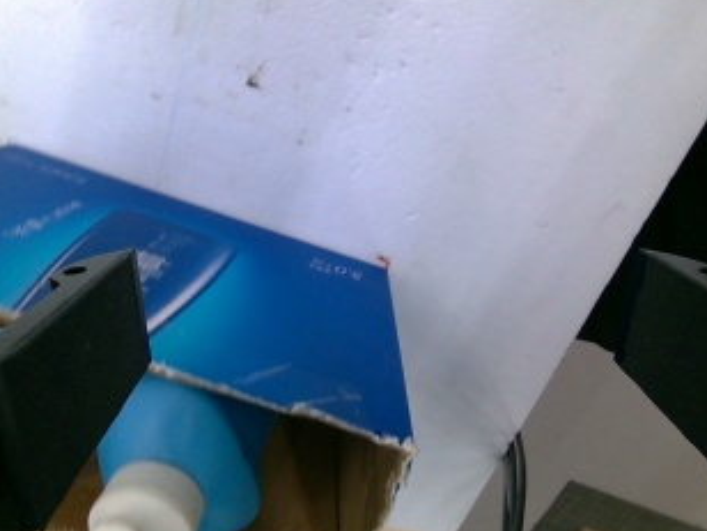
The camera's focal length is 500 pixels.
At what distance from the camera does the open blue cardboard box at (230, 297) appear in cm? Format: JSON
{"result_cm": 21.9}
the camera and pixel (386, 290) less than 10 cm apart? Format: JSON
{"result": false}
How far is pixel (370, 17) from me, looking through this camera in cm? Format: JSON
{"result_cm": 27.2}
